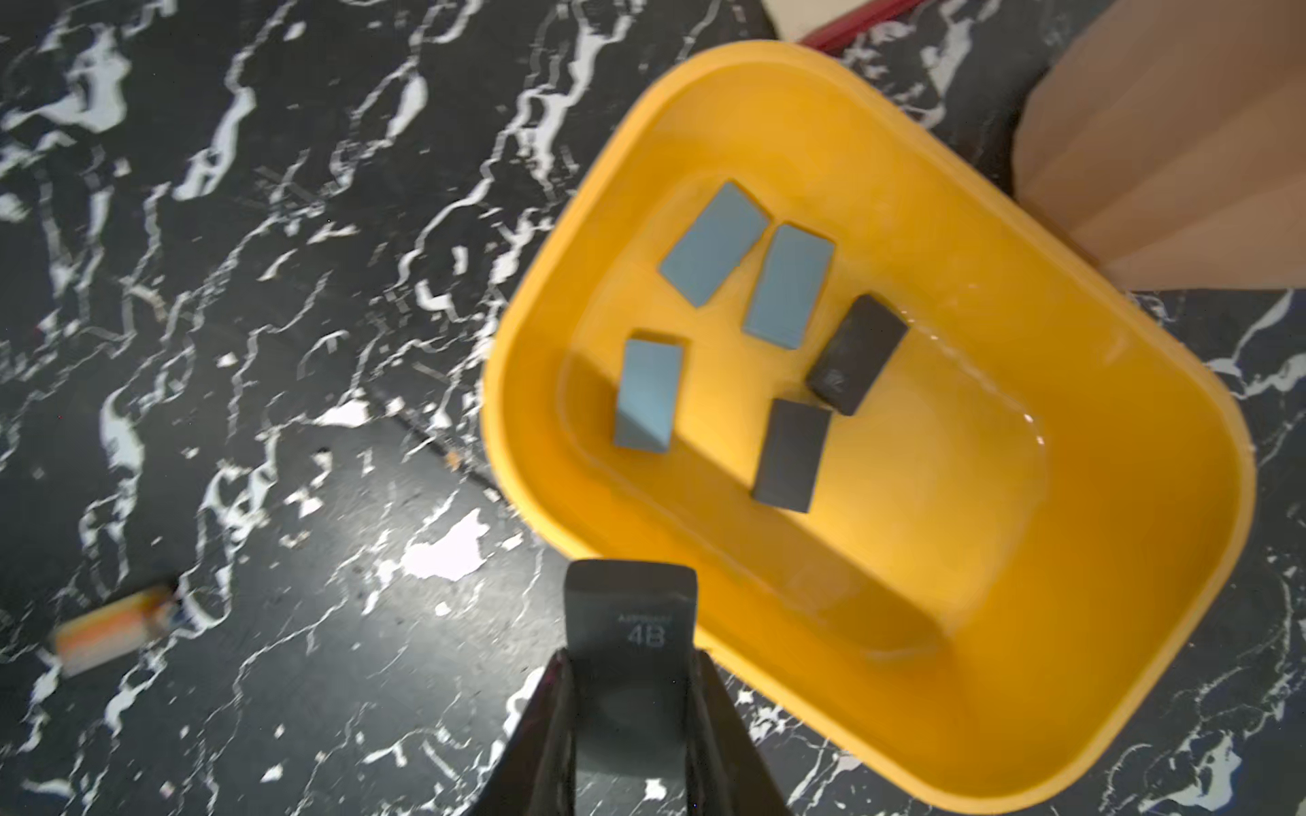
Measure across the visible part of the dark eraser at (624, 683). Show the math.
True span: about 4.5 cm
Edges: (619, 774), (632, 562)
Span in pixels = sqrt((632 - 619)^2 + (774 - 562)^2) = 212 px
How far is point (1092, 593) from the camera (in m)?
0.180
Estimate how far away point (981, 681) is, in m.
0.195
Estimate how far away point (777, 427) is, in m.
0.200
